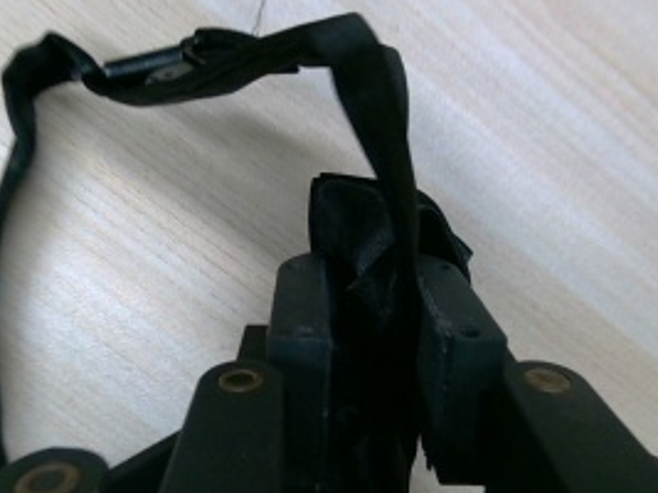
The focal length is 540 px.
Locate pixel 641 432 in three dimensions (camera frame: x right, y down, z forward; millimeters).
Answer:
(74, 44, 127)

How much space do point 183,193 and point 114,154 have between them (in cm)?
1.7

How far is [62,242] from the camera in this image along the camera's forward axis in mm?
116

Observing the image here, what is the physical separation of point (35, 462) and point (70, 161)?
0.076 meters

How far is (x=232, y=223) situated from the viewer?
11.9 cm

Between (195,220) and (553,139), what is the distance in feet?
0.276

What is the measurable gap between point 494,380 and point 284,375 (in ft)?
0.094

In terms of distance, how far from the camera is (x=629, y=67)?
0.128 meters

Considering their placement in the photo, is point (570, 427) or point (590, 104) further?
point (590, 104)

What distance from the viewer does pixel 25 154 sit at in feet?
0.375

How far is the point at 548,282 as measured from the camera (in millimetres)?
125

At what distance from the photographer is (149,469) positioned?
0.065m

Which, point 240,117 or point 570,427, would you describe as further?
point 240,117

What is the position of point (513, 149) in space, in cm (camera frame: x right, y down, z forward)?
(4.3, -2.2, 12.5)

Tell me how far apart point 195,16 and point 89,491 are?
0.330 ft

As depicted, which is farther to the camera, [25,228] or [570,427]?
[25,228]

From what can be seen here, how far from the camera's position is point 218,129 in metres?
0.119

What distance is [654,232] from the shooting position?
12.8cm

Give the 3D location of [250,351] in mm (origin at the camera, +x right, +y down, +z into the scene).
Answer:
(-13, 17, 84)

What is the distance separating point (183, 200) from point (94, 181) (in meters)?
0.020

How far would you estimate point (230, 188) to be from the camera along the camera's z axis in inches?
4.70
